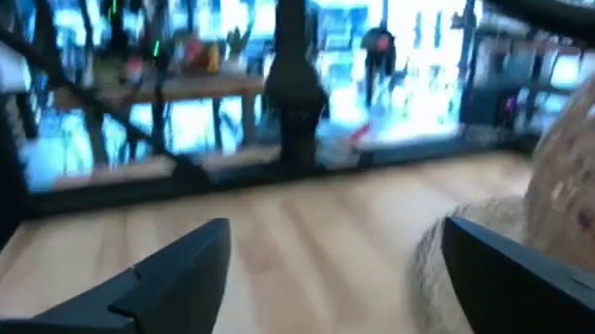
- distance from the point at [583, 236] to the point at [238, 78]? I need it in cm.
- Approximately 137.9 cm.
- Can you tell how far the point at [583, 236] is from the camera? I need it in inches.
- Approximately 9.5 in.
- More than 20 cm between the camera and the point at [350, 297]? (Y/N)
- Y.
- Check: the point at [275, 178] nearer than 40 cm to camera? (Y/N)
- N.
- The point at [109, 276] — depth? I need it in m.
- Approximately 0.370 m.
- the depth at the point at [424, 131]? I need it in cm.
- Approximately 76.1 cm.
